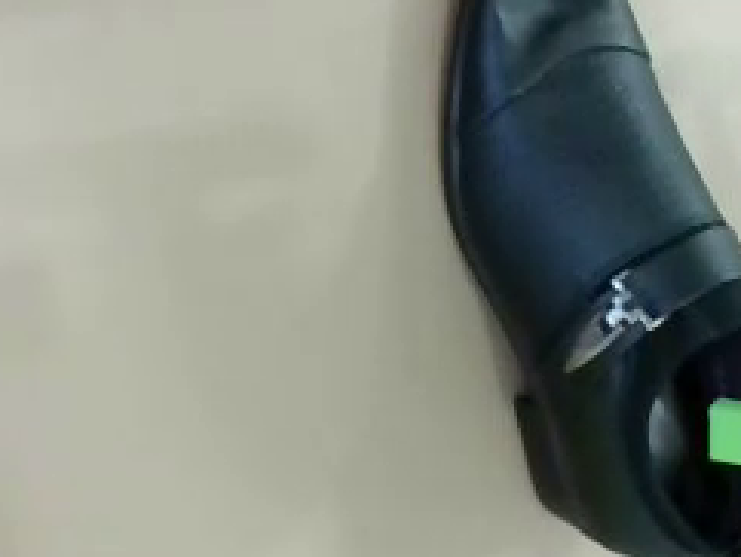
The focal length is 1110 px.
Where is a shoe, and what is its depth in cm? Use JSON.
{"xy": [610, 267], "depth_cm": 39.8}
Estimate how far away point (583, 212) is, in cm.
40.1
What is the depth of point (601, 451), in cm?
41.7
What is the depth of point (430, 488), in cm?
46.4
